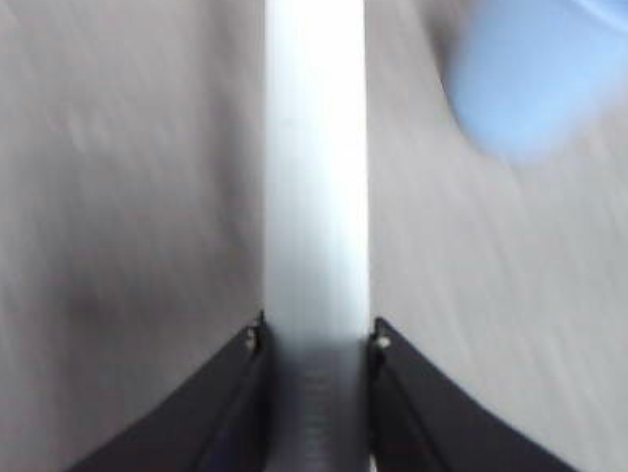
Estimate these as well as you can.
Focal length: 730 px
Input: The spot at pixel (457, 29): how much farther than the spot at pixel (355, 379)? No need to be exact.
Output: 268 millimeters
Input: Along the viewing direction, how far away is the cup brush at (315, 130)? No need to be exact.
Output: 115 millimeters
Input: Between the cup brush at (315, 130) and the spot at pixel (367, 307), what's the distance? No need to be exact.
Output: 30 millimeters
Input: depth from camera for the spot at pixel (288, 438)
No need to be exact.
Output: 118 millimeters
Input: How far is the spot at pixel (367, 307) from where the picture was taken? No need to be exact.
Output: 121 millimeters
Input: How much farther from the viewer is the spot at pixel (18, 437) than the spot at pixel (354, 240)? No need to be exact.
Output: 137 millimeters
